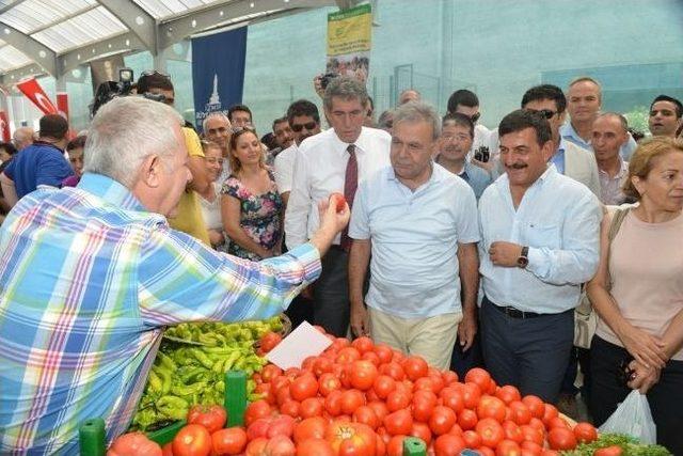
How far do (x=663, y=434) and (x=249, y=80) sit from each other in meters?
10.1

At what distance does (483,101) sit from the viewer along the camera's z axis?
23.1ft

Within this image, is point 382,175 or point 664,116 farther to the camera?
point 664,116

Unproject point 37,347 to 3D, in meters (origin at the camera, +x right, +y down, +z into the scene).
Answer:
(-0.72, 0.28, 1.29)

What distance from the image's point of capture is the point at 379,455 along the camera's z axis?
1.43m

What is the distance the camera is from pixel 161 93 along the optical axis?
11.7 feet

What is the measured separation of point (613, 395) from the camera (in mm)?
2498

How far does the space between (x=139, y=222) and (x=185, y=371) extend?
0.89m

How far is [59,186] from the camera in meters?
4.44

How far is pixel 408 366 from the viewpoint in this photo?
193 centimetres

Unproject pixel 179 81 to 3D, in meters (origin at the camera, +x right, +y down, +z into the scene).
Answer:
(-4.02, -3.64, 13.50)

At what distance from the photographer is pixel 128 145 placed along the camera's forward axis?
4.52 feet

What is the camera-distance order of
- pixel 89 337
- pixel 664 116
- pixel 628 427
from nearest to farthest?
pixel 89 337
pixel 628 427
pixel 664 116

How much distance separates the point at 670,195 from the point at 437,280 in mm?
1071

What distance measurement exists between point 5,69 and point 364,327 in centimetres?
2327

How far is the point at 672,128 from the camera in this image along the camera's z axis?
15.7 ft

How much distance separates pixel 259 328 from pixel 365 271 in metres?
0.81

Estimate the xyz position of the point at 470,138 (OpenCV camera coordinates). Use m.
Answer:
(0.84, -0.58, 3.52)

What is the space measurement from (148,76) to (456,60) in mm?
4932

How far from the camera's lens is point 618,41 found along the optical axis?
19.5ft

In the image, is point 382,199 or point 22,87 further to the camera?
point 22,87

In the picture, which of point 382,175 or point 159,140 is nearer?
point 159,140

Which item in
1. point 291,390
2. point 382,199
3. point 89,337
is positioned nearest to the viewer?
point 89,337
